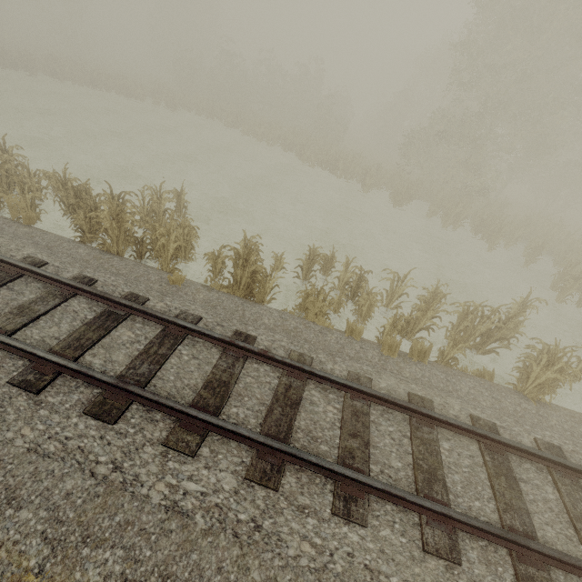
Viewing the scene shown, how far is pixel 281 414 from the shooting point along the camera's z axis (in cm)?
472

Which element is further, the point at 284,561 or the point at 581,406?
the point at 581,406

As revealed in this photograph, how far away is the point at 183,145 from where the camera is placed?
70.7ft

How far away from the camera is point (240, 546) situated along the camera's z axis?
11.4ft

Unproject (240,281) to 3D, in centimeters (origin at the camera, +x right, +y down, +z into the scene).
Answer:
(-133, -25, 765)

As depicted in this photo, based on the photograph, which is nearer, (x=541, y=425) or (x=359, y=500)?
(x=359, y=500)

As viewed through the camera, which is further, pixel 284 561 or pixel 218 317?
pixel 218 317

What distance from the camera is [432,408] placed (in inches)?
216

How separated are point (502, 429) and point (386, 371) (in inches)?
89.9

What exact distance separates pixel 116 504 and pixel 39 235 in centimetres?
702

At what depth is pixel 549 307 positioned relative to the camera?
41.2 feet

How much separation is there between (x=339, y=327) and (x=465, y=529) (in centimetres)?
524

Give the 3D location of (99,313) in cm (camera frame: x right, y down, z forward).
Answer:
(-365, 42, 554)

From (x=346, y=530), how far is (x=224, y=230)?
10.6 metres

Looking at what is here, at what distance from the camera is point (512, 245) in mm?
16875

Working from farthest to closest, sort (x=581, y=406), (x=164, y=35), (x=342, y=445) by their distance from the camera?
(x=164, y=35) → (x=581, y=406) → (x=342, y=445)

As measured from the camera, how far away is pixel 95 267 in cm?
682

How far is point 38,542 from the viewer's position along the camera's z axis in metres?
3.15

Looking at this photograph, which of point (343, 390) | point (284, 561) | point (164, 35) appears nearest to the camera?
point (284, 561)

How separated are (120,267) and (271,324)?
395 centimetres

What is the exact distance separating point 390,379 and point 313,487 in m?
2.74

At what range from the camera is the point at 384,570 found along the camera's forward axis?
3500 millimetres
